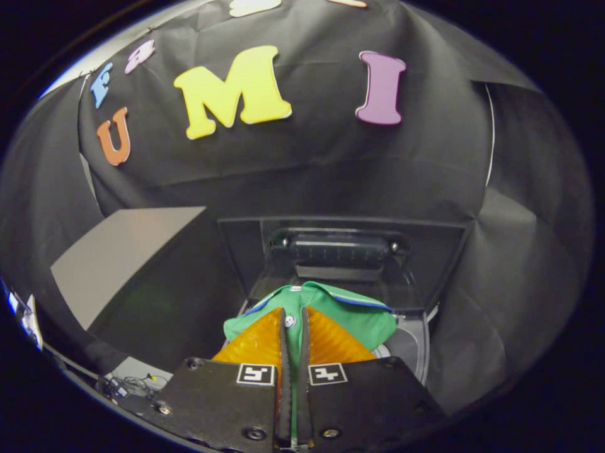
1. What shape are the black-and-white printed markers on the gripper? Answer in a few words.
Roughly square
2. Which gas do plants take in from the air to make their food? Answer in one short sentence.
Plants take in carbon dioxide.
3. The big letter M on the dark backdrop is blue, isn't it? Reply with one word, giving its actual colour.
Yellow
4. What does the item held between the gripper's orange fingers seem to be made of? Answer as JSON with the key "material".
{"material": "fabric"}
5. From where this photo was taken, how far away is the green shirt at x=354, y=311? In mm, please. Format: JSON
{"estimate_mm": 145}
